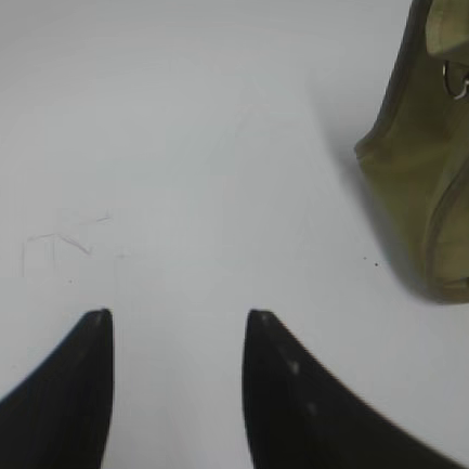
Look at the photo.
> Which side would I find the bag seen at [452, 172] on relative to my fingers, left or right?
It's right for the bag seen at [452, 172].
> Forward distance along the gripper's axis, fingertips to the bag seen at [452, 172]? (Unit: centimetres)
It's 19.0 cm.
